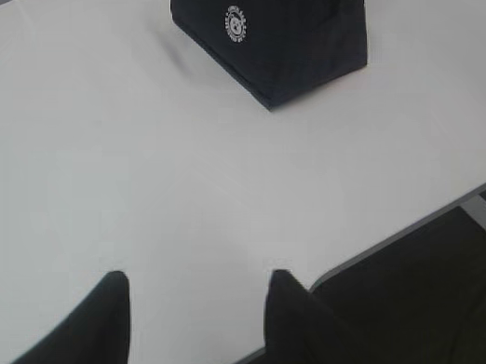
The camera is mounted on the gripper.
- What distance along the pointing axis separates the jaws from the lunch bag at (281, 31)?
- 32.4 cm
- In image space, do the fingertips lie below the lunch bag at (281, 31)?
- Yes
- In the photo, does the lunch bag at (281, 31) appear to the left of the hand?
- No
